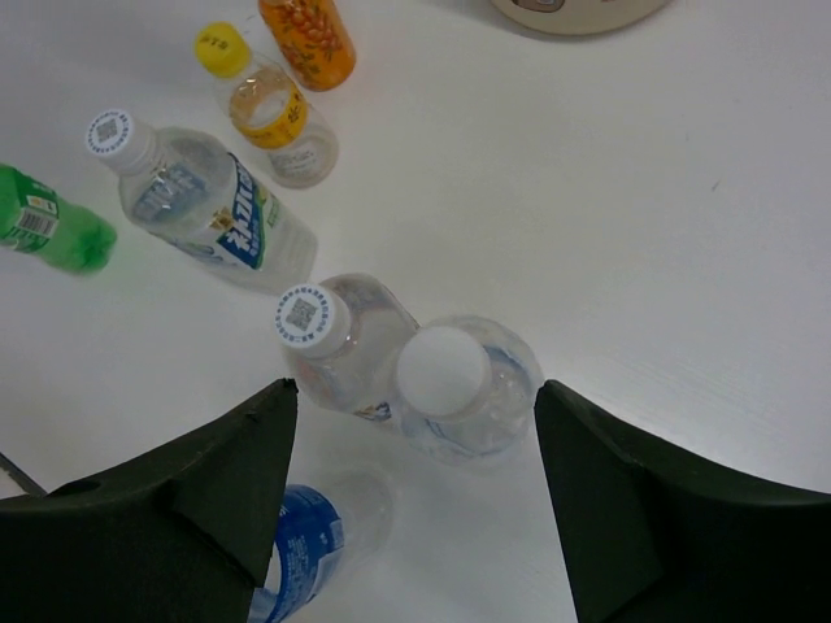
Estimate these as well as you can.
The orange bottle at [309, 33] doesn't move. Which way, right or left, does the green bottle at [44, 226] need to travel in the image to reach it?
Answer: Right.
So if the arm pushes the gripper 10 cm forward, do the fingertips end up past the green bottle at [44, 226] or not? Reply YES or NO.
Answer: NO.
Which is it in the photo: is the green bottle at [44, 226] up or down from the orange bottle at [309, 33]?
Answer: Down.
